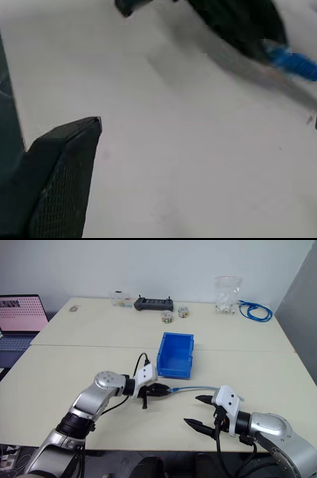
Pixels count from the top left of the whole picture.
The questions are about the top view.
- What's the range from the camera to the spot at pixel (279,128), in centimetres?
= 20.7
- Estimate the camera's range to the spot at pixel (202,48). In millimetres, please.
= 255
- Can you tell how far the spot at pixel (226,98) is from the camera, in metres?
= 0.226
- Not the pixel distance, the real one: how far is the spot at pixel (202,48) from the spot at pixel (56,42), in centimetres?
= 12.2
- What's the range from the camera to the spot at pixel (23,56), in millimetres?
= 286
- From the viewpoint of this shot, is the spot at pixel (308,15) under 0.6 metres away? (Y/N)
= Y
